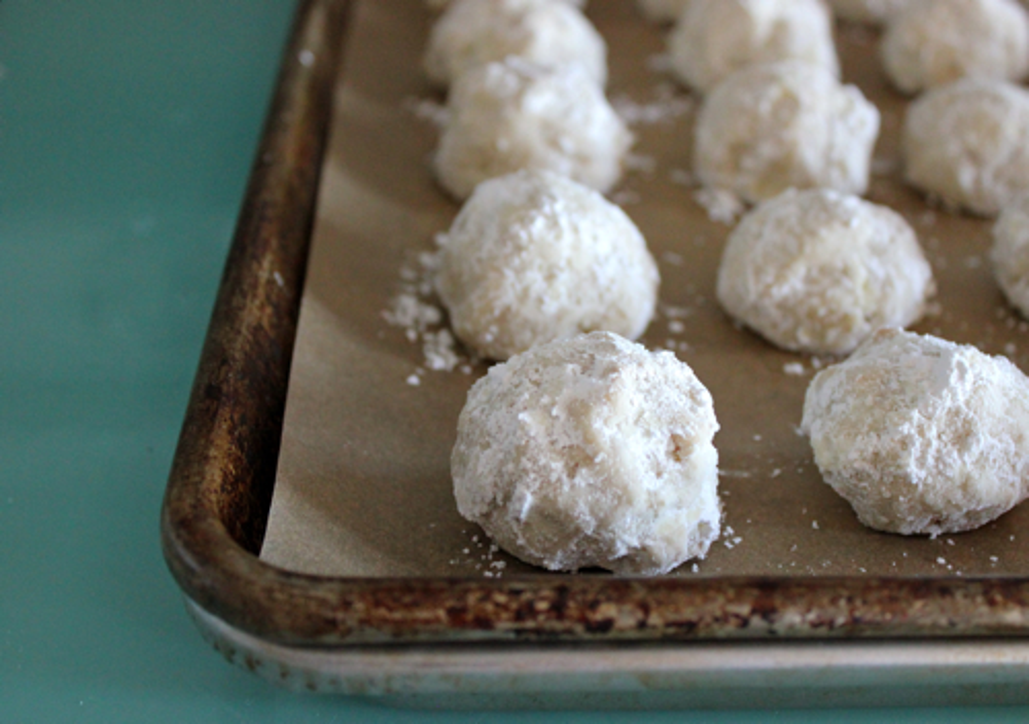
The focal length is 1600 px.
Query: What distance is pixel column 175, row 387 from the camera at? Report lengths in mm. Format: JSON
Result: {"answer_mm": 258}
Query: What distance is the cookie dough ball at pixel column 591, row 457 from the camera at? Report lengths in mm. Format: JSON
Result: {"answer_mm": 215}
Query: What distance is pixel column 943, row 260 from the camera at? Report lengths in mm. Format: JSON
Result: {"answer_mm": 284}
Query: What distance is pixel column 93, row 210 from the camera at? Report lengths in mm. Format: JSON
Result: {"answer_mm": 295}
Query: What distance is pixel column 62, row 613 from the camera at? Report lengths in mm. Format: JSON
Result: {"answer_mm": 223}
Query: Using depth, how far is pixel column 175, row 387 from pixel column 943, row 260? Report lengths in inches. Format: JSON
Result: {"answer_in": 5.3}
